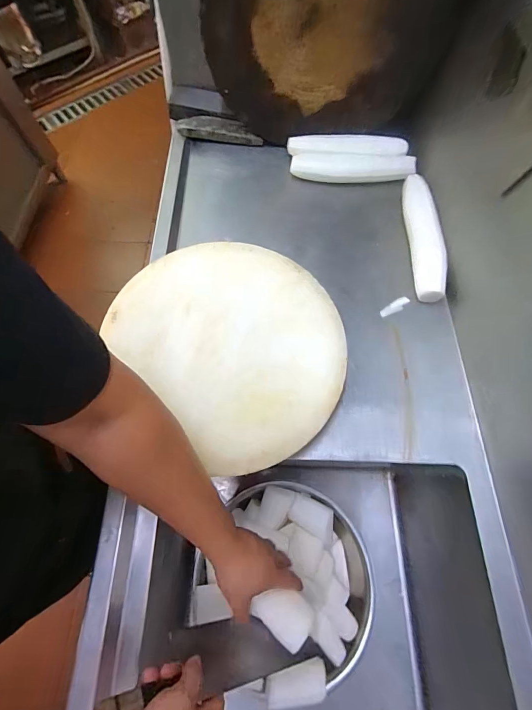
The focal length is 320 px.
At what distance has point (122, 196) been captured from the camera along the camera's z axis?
5.356 ft

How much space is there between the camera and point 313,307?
0.549 meters

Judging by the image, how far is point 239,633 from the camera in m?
0.457

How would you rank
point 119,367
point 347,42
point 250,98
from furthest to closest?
1. point 250,98
2. point 347,42
3. point 119,367

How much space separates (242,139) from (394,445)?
2.412ft

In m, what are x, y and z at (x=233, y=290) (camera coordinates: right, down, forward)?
(-0.060, -0.116, 0.559)

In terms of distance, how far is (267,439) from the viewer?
46.7 centimetres

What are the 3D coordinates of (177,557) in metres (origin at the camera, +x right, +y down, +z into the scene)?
(-0.169, 0.375, 0.628)

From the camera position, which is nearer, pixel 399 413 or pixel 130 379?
pixel 130 379

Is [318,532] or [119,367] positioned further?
[318,532]

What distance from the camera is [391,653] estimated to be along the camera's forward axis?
670mm

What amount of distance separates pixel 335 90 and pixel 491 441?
72.8 cm

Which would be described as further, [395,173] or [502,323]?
[395,173]

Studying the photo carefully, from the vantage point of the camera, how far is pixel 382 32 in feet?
1.854

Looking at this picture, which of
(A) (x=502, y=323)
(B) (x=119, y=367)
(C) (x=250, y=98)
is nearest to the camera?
(B) (x=119, y=367)

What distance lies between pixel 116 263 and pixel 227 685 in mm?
1840

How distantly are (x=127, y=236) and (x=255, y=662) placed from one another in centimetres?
182.1

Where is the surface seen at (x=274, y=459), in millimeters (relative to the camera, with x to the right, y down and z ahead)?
(10, 140, 457)

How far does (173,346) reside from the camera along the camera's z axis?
1.709 ft

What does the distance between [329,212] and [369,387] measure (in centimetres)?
38.3

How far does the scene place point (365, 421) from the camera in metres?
0.525

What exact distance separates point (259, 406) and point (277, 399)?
0.029m

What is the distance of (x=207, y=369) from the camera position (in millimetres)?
517
